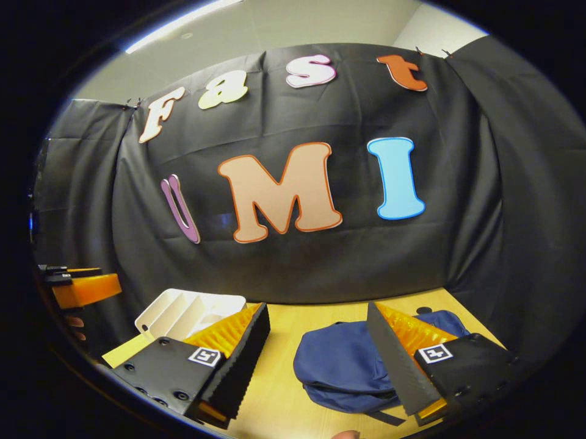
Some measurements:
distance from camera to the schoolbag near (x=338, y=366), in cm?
30.4

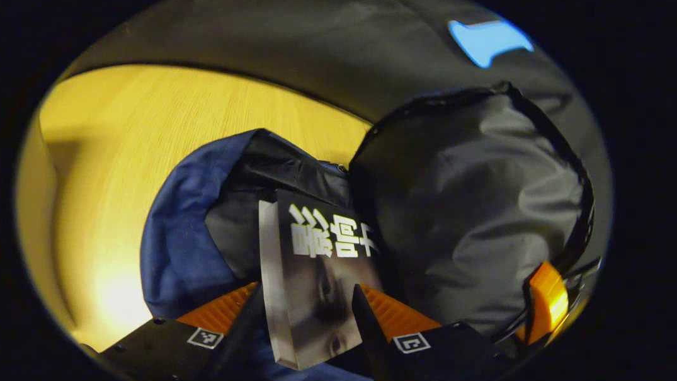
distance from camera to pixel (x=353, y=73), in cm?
31.7

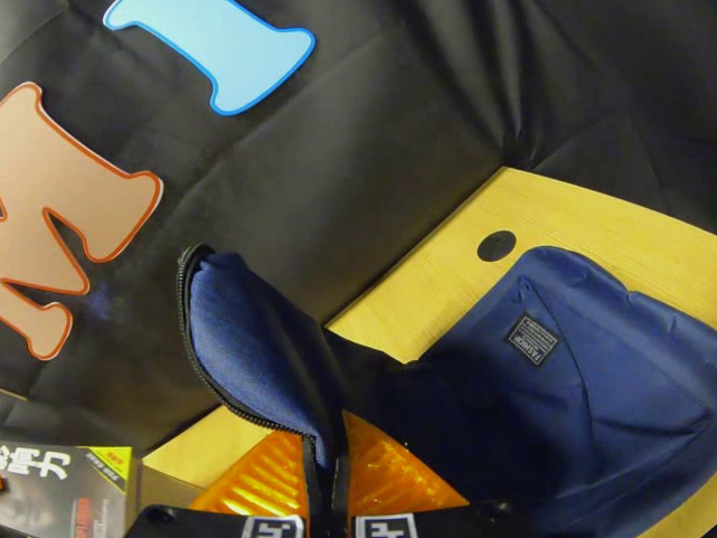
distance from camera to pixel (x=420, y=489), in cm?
8.3

